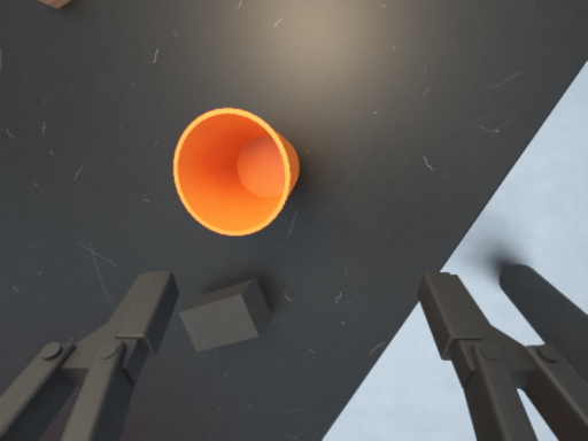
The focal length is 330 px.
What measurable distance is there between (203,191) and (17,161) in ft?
0.866

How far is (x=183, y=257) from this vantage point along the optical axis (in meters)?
0.340

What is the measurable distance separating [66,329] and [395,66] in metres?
0.458

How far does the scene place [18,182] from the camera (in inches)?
14.74

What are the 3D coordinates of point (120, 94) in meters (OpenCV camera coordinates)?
(-0.166, -0.120, 0.318)

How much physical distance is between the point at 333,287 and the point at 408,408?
923mm

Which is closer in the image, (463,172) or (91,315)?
(463,172)

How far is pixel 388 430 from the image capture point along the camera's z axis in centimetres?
104.6

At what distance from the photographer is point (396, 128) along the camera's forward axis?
263mm

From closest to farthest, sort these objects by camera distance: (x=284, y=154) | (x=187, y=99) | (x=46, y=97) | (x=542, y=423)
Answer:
(x=284, y=154), (x=187, y=99), (x=46, y=97), (x=542, y=423)

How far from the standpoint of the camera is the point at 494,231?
0.845m

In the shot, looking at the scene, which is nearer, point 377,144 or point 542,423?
point 377,144

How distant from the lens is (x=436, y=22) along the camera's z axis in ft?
0.790

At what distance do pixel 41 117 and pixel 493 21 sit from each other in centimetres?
41.7

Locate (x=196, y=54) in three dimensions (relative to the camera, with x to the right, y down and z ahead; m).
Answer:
(-0.084, -0.144, 0.291)

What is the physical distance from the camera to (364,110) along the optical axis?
0.266 metres

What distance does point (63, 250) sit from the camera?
1.246 feet
